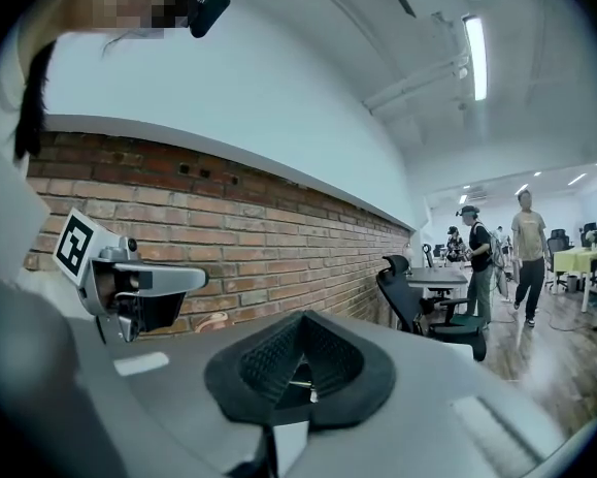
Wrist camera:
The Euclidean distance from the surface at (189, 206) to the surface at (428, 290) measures 3.65 meters.
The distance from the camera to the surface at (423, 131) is 2.04 meters.
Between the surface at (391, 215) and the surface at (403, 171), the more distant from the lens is the surface at (403, 171).
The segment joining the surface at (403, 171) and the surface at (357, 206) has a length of 2.04 meters.
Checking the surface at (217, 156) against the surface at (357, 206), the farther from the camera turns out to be the surface at (357, 206).
